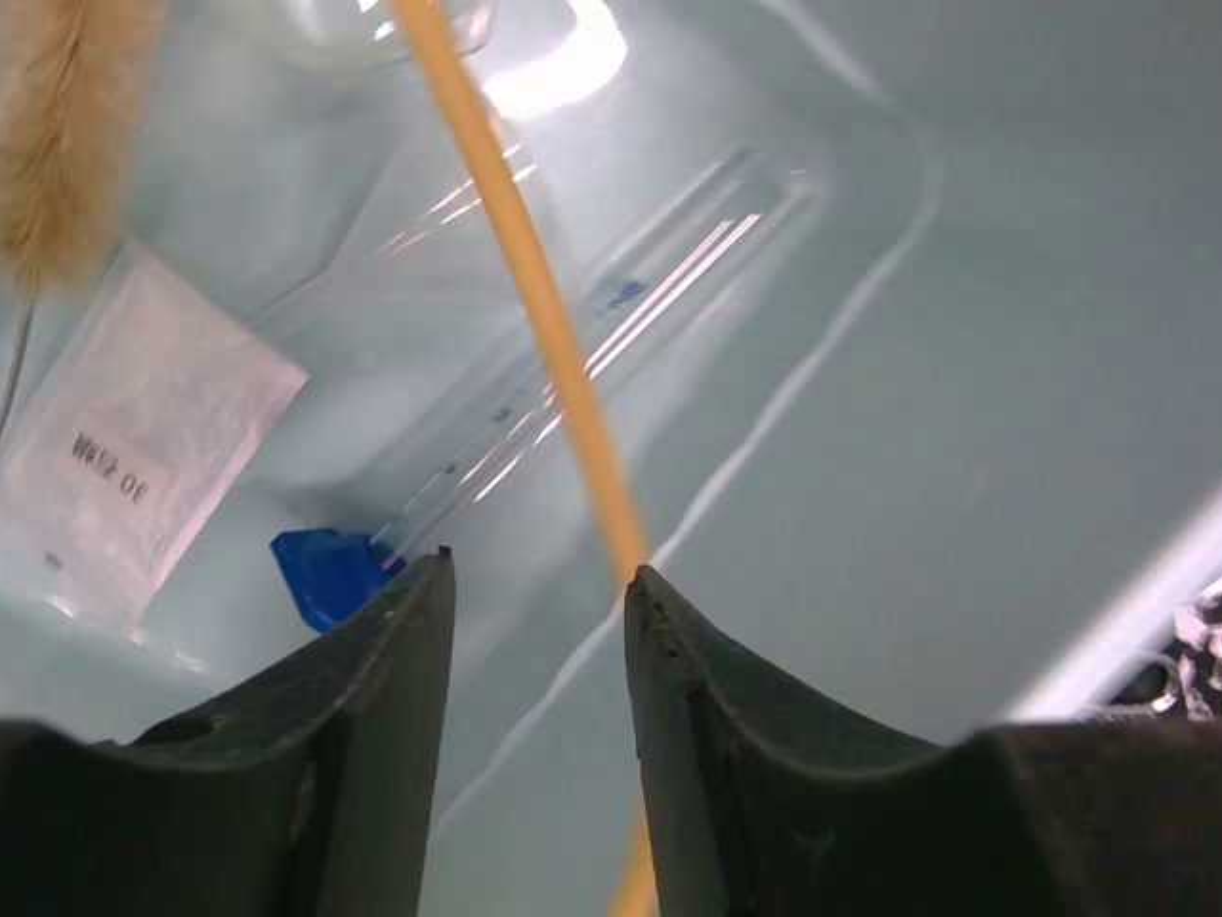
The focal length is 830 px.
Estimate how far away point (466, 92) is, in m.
0.20
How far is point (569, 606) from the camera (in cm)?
25.5
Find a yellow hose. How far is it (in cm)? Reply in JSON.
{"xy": [491, 163], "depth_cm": 21.1}
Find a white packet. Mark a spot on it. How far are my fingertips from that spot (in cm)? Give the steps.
Where the fingertips would meet: pixel (533, 565), depth ≈ 14.9 cm
White packet: pixel (159, 402), depth ≈ 21.5 cm
Ahead = object depth − fingertip depth = 21.5 − 14.9 = 6.6 cm
Right of the fingertips ≈ -9.9 cm
Down from the fingertips ≈ -3.5 cm
Straight-line distance = √(ahead² + right² + down²) = √(6.6² + (-9.9)² + (-3.5)²) = 12.4 cm
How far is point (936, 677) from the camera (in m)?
0.14
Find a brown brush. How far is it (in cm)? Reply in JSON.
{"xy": [69, 46], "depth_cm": 14.3}
